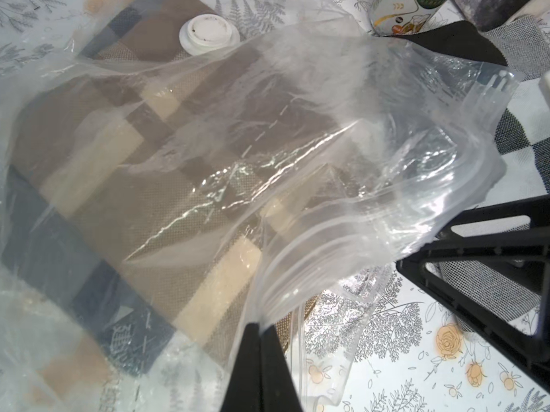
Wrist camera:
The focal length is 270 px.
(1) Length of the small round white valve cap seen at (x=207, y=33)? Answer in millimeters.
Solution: 62 millimeters
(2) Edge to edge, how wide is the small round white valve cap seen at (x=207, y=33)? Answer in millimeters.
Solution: 41 millimeters
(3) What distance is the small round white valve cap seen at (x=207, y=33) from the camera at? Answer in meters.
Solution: 0.288 meters
